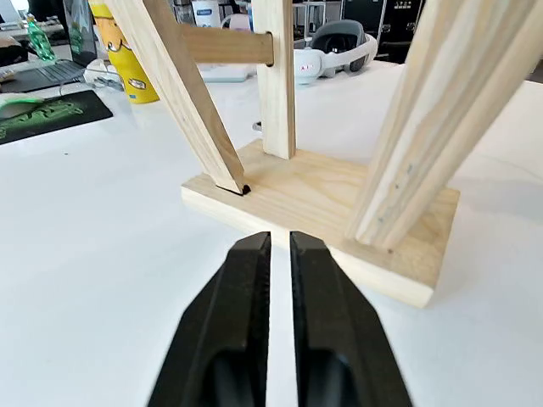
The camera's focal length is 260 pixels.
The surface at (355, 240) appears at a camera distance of 19 centimeters.
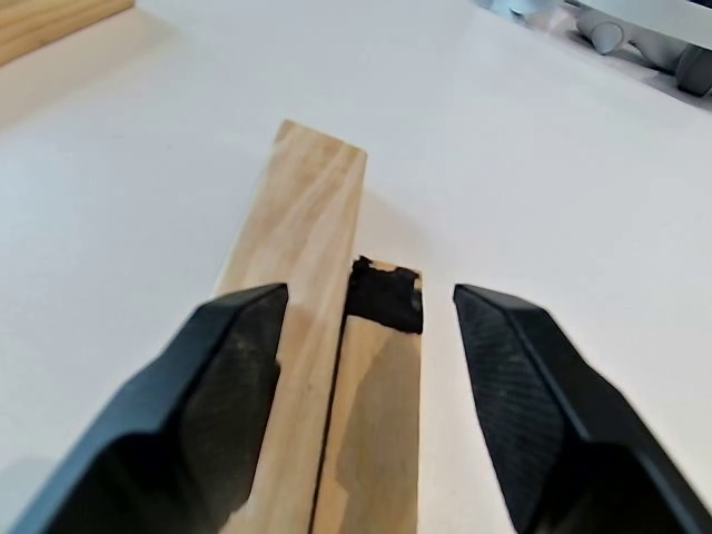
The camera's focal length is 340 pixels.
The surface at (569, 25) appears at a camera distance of 35 centimeters.
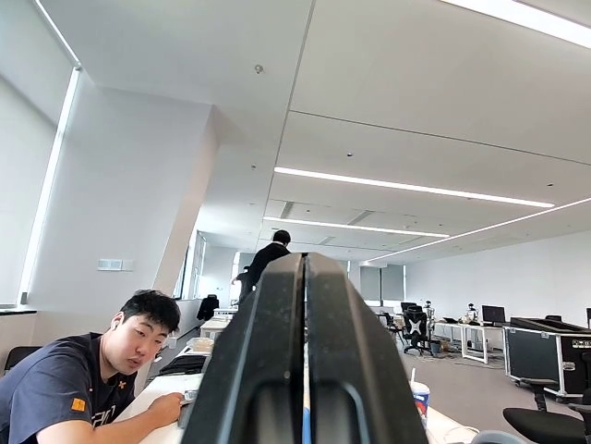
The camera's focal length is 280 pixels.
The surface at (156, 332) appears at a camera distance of 94 centimeters.
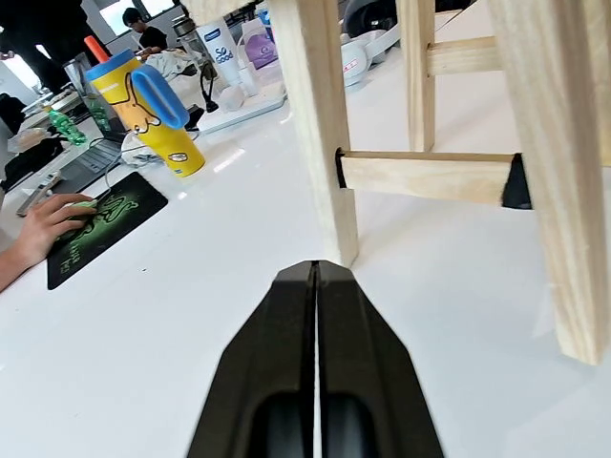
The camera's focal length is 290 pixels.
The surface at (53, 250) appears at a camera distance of 57 centimeters.
